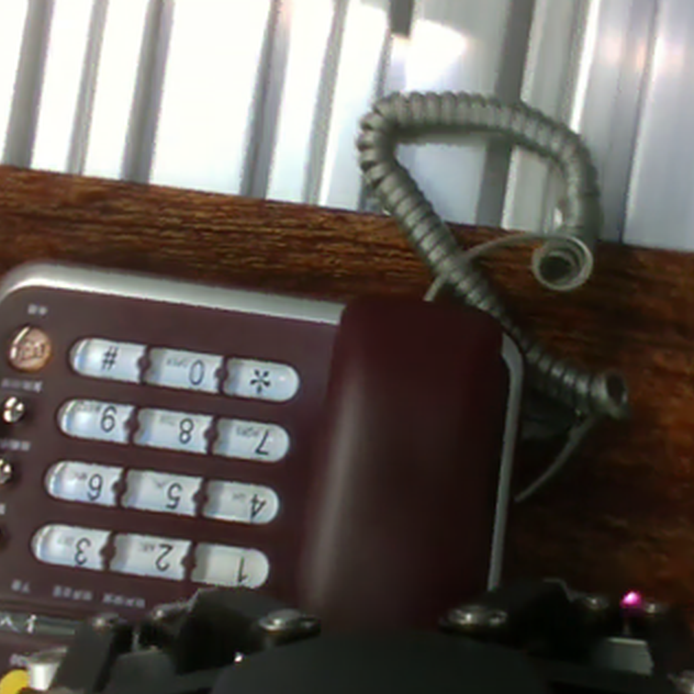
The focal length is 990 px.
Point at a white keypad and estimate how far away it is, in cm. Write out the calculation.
Pixel: (106, 359)
Edge pixels: (70, 354), (140, 364)
Size in pixels = sqrt((140 - 70)**2 + (364 - 354)**2) = 71 px
Actual size ~ 2.1 cm
Depth = focal length * actual size / size in pixels = 990 * 2.1 / 71 = 29.3 cm
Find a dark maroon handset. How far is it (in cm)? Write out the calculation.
Pixel: (407, 493)
Edge pixels: (315, 457), (505, 481)
Size in pixels = sqrt((505 - 315)**2 + (481 - 457)**2) = 192 px
Actual size ~ 5.6 cm
Depth = focal length * actual size / size in pixels = 990 * 5.6 / 192 = 28.9 cm
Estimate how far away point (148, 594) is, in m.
0.285
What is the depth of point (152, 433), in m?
0.294
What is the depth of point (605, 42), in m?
0.328
